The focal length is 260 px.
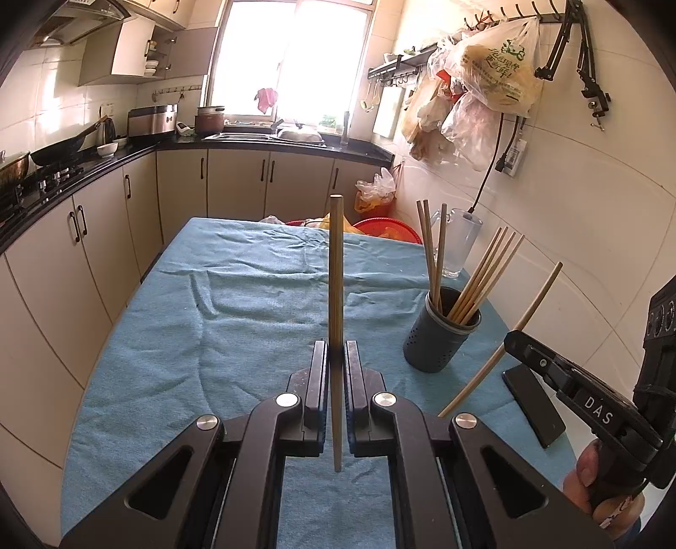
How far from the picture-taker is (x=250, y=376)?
0.281 meters

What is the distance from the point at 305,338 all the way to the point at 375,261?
279mm

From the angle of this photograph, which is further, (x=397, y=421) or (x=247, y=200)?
(x=247, y=200)

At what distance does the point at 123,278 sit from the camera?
1015 mm

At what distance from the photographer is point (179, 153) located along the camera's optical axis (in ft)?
3.850

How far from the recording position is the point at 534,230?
1.657ft

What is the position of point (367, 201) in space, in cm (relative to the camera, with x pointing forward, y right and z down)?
(130.2, 16.2, -41.7)

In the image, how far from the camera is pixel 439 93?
2.463 ft

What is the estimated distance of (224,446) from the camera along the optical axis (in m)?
0.063

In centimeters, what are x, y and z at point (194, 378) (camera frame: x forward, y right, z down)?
(25.6, -16.5, 11.3)

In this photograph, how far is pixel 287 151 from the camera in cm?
130.4

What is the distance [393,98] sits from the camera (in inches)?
51.45

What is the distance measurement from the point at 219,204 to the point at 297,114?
93.3 cm

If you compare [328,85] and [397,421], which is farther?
[328,85]

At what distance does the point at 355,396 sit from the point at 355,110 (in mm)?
1997

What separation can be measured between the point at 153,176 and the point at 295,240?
129.9 cm

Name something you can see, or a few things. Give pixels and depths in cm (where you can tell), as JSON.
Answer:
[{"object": "blue cloth", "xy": [168, 338], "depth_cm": 28.7}, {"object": "dark perforated holder", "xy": [439, 333], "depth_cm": 29.9}, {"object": "hanging bag", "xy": [499, 63]}]

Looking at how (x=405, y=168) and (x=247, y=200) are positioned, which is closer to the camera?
(x=405, y=168)
